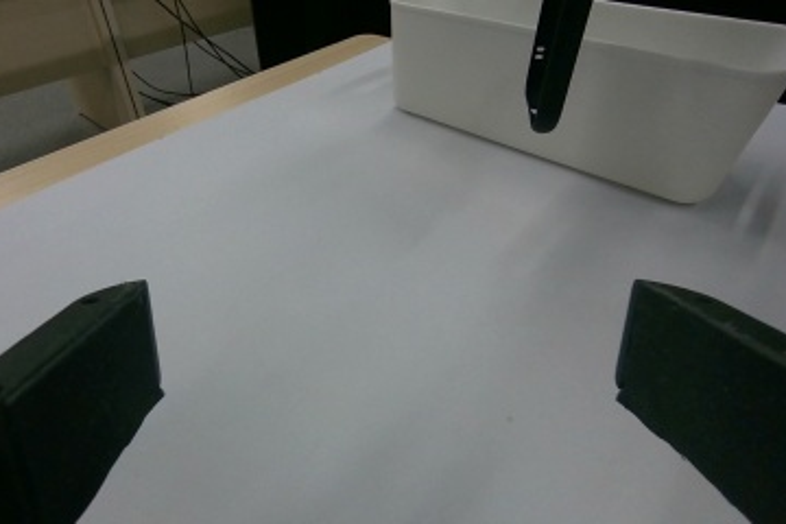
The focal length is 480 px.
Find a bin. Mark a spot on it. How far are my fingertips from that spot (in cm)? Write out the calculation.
Where the fingertips would meet: at (389, 293), depth ≈ 11.4 cm
Bin: at (653, 121), depth ≈ 30.5 cm
Ahead = object depth − fingertip depth = 30.5 − 11.4 = 19.1 cm
Right of the fingertips ≈ 18.8 cm
Down from the fingertips ≈ -9.9 cm
Total distance = √(ahead² + right² + down²) = √(19.1² + 18.8² + (-9.9)²) = 28.6 cm
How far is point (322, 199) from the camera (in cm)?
34.2
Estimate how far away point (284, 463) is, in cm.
19.7
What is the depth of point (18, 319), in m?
0.255
